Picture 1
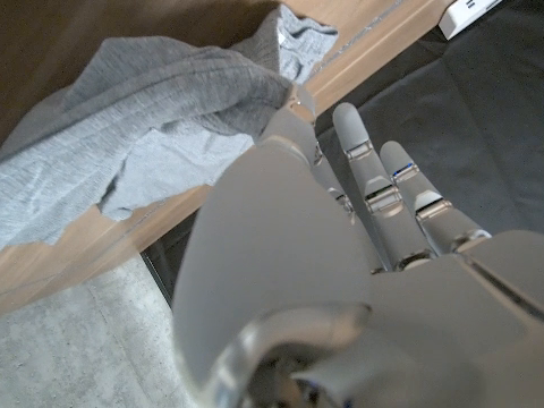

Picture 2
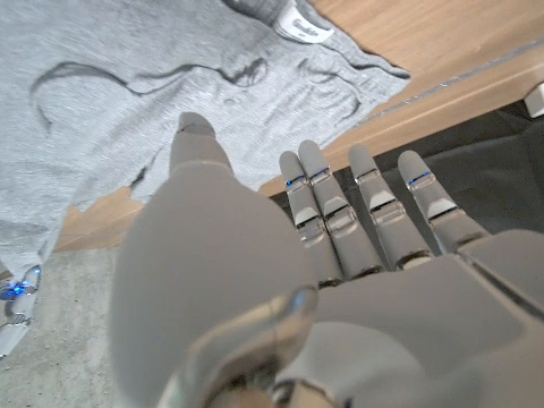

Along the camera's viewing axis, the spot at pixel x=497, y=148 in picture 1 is 57.8 cm out.
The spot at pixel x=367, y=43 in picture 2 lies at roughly 26.6 cm from the camera.
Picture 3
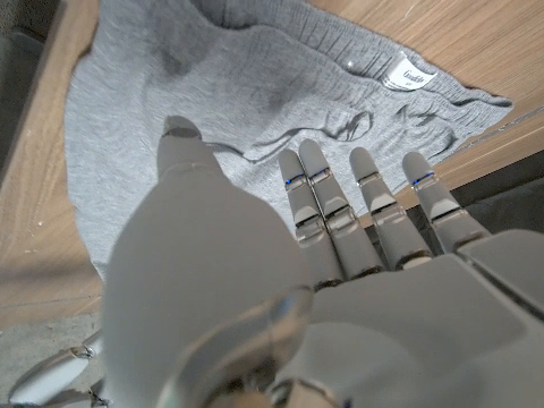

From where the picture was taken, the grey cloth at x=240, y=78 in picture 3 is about 17.5 cm away.
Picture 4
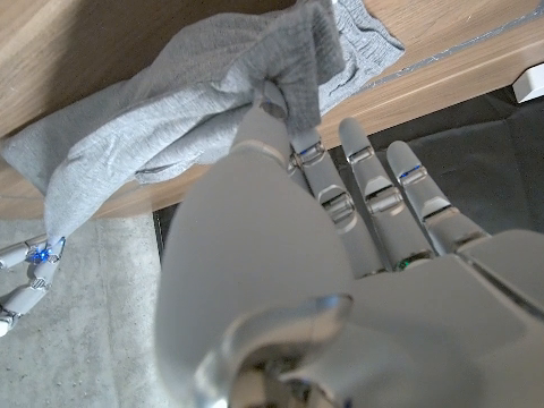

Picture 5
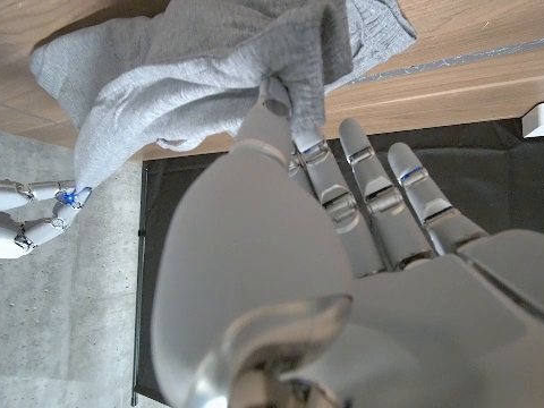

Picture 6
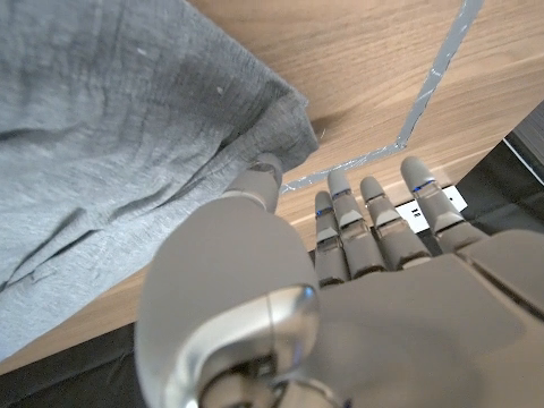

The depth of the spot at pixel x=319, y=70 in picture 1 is 48.1 cm.
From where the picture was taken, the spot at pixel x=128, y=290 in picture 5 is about 110.1 cm away.
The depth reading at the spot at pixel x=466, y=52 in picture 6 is 19.1 cm.
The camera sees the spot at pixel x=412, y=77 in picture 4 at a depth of 44.0 cm.
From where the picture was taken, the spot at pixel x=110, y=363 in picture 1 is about 92.8 cm away.
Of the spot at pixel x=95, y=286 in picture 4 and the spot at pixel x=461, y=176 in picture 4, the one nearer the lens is the spot at pixel x=461, y=176 in picture 4.
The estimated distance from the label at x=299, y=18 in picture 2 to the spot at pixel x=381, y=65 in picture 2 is 13.7 cm.
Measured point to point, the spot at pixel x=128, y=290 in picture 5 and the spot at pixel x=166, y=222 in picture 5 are 34.1 cm apart.
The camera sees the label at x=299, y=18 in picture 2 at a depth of 21.8 cm.
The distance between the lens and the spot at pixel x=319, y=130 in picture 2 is 42.3 cm.
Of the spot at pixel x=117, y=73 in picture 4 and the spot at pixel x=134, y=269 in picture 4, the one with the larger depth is the spot at pixel x=134, y=269 in picture 4.
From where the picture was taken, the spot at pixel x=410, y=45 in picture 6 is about 17.1 cm away.
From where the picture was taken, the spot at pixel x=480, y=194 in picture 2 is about 54.9 cm away.
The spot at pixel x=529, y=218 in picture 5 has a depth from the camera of 49.2 cm.
